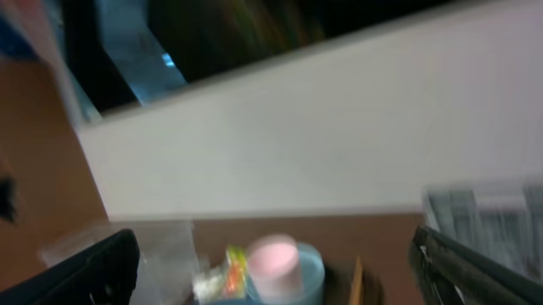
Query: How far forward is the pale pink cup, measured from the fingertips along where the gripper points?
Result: 7 inches
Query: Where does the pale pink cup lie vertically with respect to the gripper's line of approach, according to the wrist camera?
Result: down: 9 inches
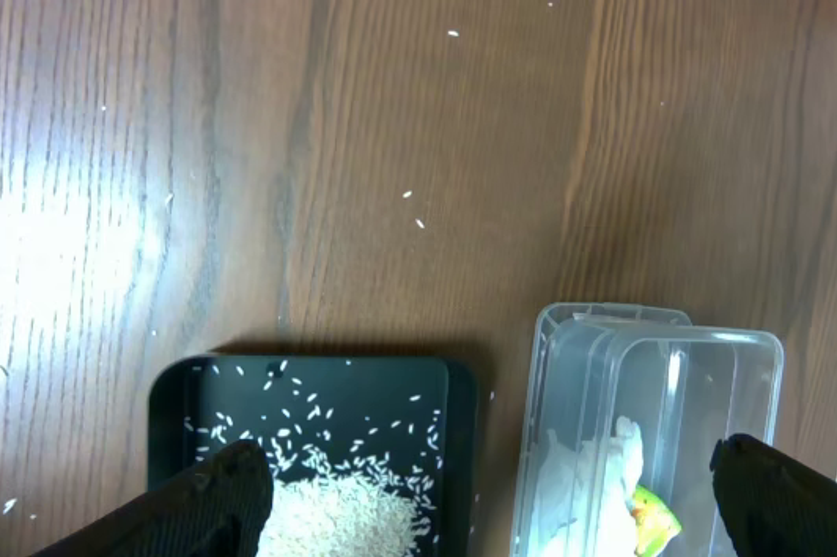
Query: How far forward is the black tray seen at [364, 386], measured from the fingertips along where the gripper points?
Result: 8 inches
